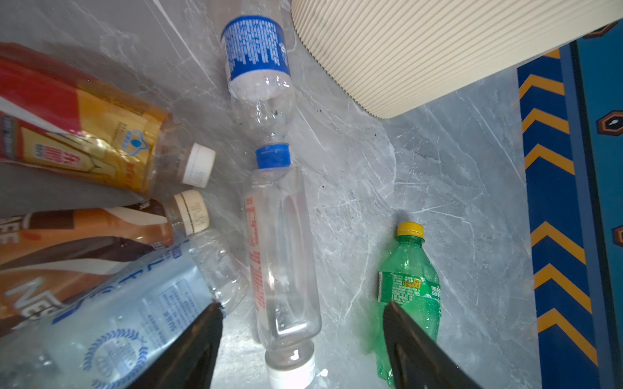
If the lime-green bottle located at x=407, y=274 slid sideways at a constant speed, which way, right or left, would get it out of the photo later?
left
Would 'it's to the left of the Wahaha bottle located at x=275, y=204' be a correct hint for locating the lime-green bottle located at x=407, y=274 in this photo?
no
